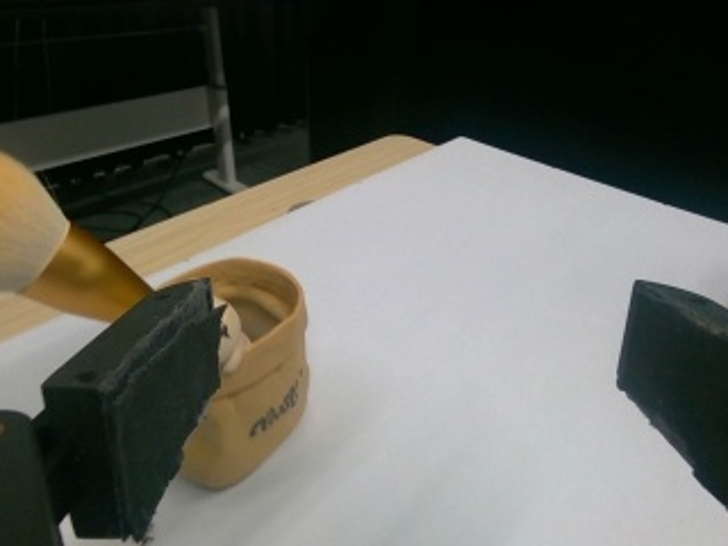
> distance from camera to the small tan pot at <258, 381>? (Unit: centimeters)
21.3 cm
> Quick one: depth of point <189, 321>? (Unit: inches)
3.3 in
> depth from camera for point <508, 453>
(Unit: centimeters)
25.8 cm
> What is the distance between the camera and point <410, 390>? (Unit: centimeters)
28.9 cm
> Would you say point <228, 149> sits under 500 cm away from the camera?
yes
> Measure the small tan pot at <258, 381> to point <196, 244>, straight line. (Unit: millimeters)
261 mm
